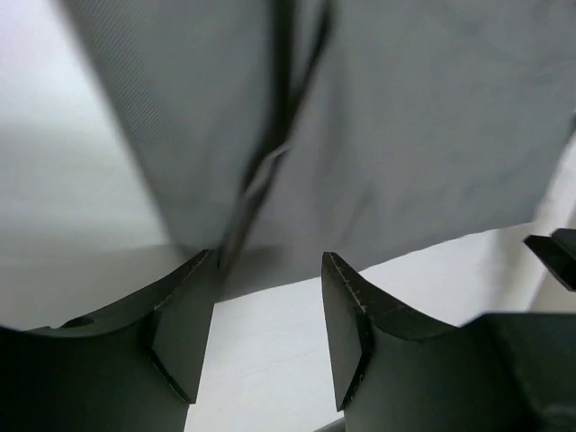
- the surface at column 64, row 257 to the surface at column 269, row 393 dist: 173 mm
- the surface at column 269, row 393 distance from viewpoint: 245 mm
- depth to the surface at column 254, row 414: 243 mm
